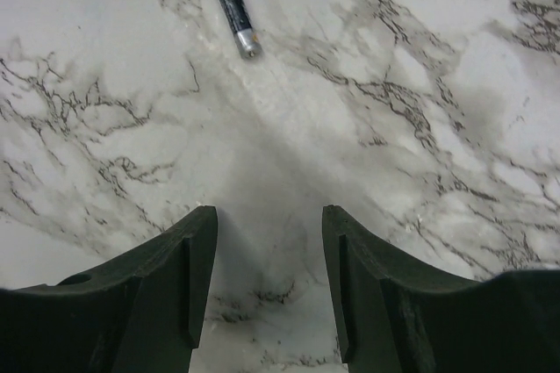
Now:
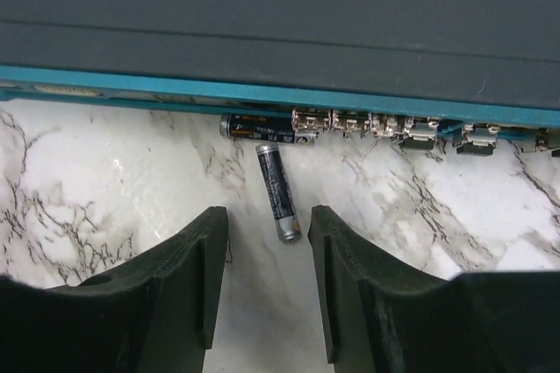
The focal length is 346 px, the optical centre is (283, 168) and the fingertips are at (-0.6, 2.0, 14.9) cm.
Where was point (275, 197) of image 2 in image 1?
[231, 11]
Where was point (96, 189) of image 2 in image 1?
[55, 38]
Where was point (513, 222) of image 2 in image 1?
[472, 15]
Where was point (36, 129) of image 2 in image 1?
out of view
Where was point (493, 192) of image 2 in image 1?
out of view
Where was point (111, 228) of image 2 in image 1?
[76, 75]
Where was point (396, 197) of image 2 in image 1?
[354, 4]
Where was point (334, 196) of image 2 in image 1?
[292, 11]
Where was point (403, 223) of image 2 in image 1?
[363, 29]
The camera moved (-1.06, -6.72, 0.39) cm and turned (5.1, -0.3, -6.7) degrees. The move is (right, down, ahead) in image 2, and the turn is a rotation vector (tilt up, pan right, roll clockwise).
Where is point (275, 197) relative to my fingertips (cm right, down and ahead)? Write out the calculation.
Match in image 1: (231, 11)
Lens distortion: small
With the camera's turn undone = (231, 11) rotated by (-5.1, 0.3, 6.7) degrees = (251, 42)
Shift in y = 42 − 197 = -155 px
Pixels from centre = 42 − 168 = -126 px
Depth = (focal length × move down − pixels from centre × move ahead) / shift = (346 × (-6.72) − (-126) × 0.39) / (-155) = (-2325.12 − (-49.14)) / (-155) = -2275.98 / (-155) = 14.7 cm
Right of the camera = (x − centre x) × depth / focal length = (275 − 283) × 14.7 / 346 = -0.3 cm
Down from the camera = (y − centre y) × depth / focal length = (197 − 168) × 14.7 / 346 = 1.2 cm
From the fingertips = (right, down, depth) − fingertips = (-0.3, 1.2, 14.7) − (-0.6, 2.0, 14.9) = (0.3, -0.8, -0.2) cm
Between the fingers? yes
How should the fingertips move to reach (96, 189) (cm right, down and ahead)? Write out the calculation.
Match in image 1: (55, 38)
Lens distortion: small
With the camera's turn undone = (55, 38) rotated by (-5.1, 0.3, 6.7) degrees = (79, 48)
Shift in y = 48 − 189 = -141 px
Pixels from centre = 48 − 168 = -120 px
Depth = (focal length × move down − pixels from centre × move ahead) / shift = (346 × (-6.72) − (-120) × 0.39) / (-141) = (-2325.12 − (-46.8)) / (-141) = -2278.32 / (-141) = 16.2 cm
Right of the camera = (x − centre x) × depth / focal length = (96 − 283) × 16.2 / 346 = -8.8 cm
Down from the camera = (y − centre y) × depth / focal length = (189 − 168) × 16.2 / 346 = 1.0 cm
From the fingertips = (right, down, depth) − fingertips = (-8.8, 1.0, 16.2) − (-0.6, 2.0, 14.9) = (-8.2, -1.0, 1.3) cm
Between the fingers? no
